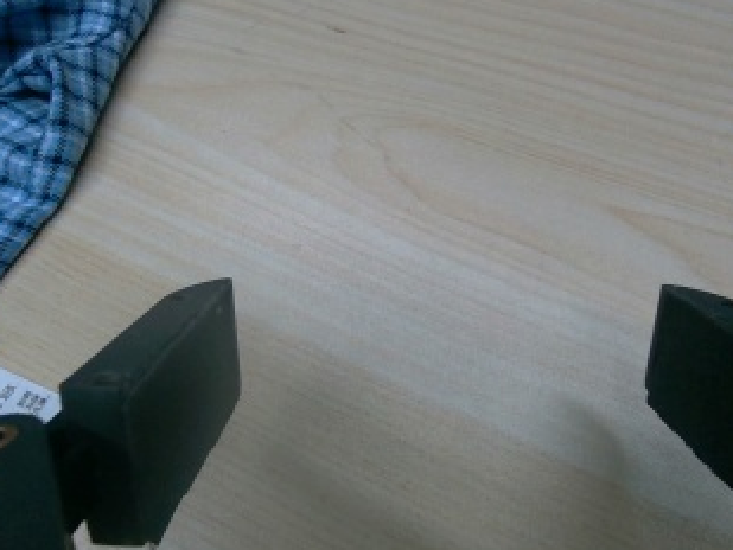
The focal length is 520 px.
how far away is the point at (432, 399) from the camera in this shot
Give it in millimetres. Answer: ~114 mm
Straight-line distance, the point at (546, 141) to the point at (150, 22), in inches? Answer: ~5.9 in
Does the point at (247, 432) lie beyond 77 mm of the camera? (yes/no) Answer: yes
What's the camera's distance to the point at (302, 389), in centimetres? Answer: ~11.6 cm
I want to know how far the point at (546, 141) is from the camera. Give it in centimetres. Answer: ~15.3 cm
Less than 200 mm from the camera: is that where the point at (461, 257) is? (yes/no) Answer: yes
